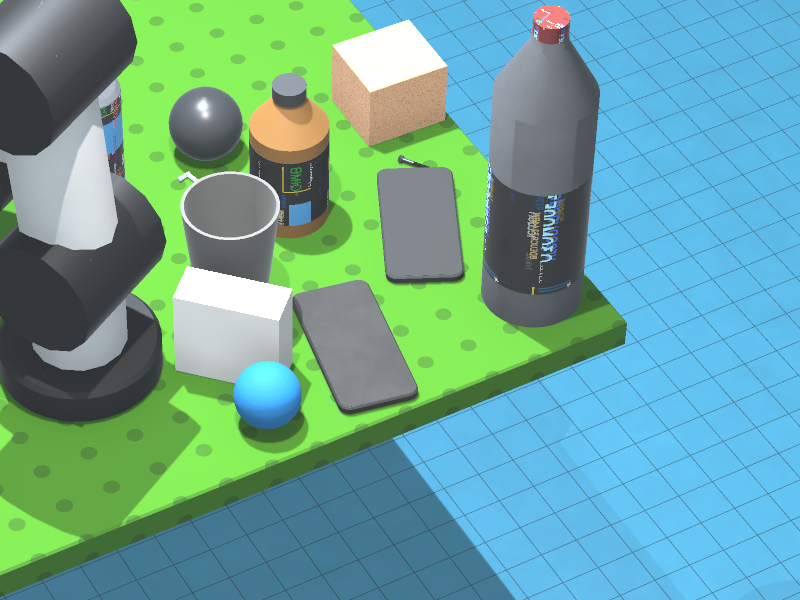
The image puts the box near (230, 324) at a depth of 8.7 feet.
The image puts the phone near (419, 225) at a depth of 9.3 feet.
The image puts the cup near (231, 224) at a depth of 9.1 feet.
